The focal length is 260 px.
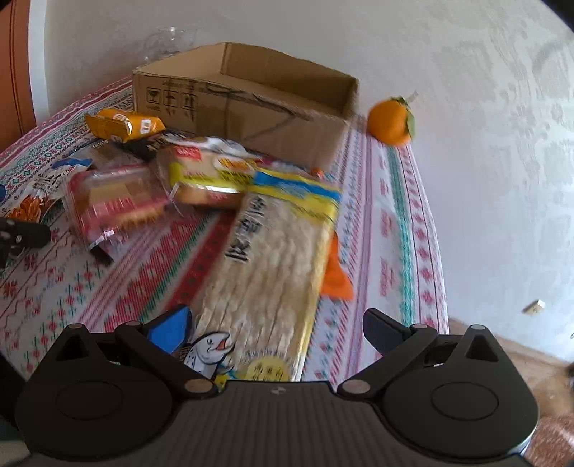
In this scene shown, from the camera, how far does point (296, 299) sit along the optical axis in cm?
14.9

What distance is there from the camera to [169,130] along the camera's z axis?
0.831ft

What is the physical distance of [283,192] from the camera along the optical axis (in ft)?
0.619

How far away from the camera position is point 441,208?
54.8 centimetres

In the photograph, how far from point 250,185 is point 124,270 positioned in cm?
10.8

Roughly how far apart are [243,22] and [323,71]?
195 millimetres

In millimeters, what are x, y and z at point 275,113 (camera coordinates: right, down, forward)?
(-2, -124, 229)

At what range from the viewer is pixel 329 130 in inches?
9.05

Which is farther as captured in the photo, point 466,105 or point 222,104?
point 466,105

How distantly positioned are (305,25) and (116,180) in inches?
17.26

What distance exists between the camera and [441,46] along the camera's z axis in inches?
12.21

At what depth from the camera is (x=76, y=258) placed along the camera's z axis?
151 millimetres

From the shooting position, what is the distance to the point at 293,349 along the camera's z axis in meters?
0.135

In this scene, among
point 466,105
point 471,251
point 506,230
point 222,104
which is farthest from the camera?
point 471,251

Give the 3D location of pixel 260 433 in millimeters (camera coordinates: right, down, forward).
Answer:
(-3, 34, 40)

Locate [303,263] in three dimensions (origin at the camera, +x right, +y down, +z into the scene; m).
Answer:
(0.016, 0.011, 0.161)

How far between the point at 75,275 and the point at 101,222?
0.143 ft

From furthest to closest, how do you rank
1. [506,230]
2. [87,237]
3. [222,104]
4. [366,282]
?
[506,230] > [222,104] > [366,282] > [87,237]

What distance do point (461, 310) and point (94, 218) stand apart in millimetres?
1034

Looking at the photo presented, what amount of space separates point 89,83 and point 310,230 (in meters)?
0.804

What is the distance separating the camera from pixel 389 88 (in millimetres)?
407

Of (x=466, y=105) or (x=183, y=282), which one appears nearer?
(x=183, y=282)
